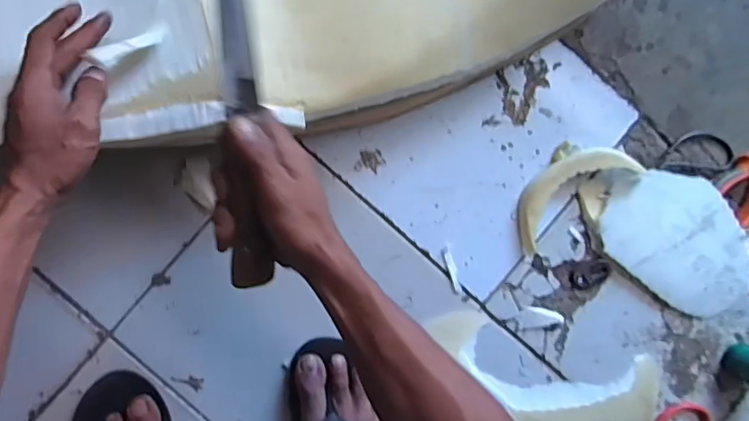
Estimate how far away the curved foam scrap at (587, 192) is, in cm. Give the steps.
Edges: (518, 236), (645, 168)
True size ≈ 16.4 cm
Size in pixels = √((645 - 518)² + (236 - 168)²) = 144 px
Focal length ≈ 530 px
Depth = focal length × true size / size in pixels = 530 × 16.4 / 144 = 60.4 cm
